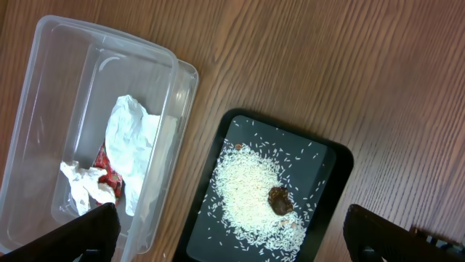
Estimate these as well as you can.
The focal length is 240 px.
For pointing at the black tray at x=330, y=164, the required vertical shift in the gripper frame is down.
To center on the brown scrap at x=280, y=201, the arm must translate right.
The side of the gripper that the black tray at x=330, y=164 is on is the right.
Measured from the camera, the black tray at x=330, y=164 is 14 inches away.
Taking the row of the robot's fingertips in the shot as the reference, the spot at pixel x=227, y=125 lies above it.
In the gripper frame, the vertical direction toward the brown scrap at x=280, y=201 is down.
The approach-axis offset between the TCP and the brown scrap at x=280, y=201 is 8 inches.
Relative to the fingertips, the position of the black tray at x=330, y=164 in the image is higher.
